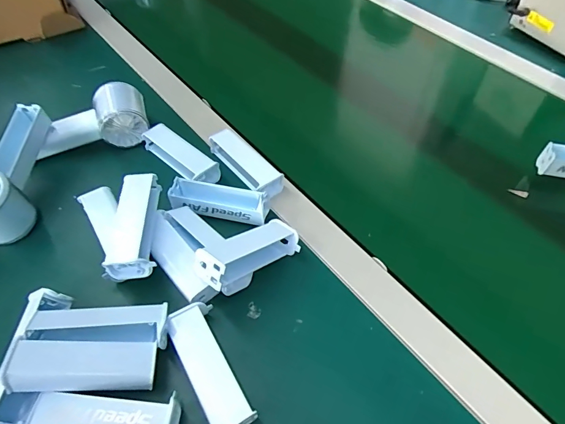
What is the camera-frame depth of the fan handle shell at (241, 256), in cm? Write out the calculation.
Edges: (199, 277), (298, 238)
Real span across the view: about 9.7 cm
Span in pixels = sqrt((298 - 199)^2 + (277 - 238)^2) = 106 px
Focal length: about 390 px
Depth = focal length * real span / span in pixels = 390 * 9.7 / 106 = 35.7 cm
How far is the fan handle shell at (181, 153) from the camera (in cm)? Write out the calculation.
Edges: (146, 131), (217, 182)
Real span across the view: about 10.4 cm
Span in pixels = sqrt((217 - 146)^2 + (182 - 131)^2) = 87 px
Depth = focal length * real span / span in pixels = 390 * 10.4 / 87 = 46.6 cm
